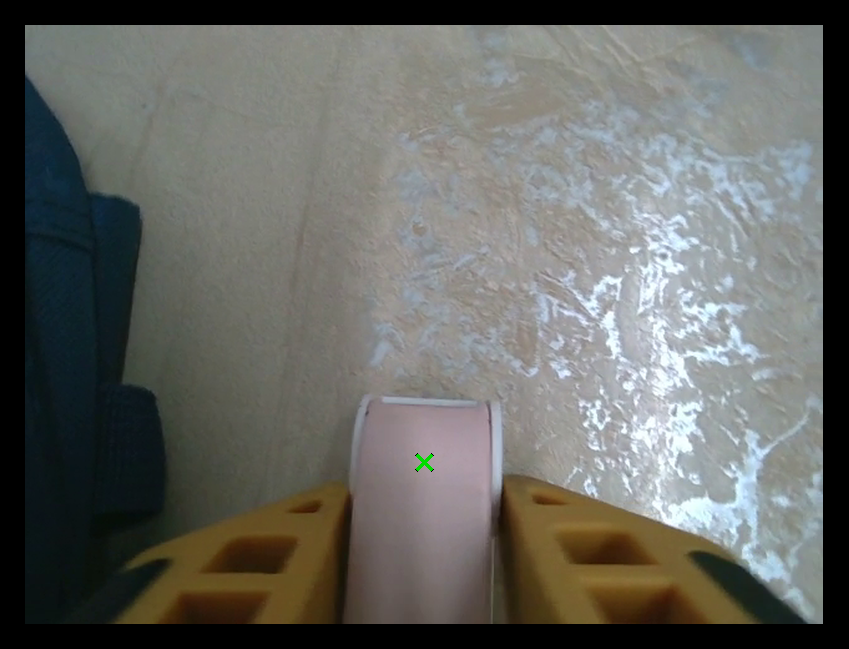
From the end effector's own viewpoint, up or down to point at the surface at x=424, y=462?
up
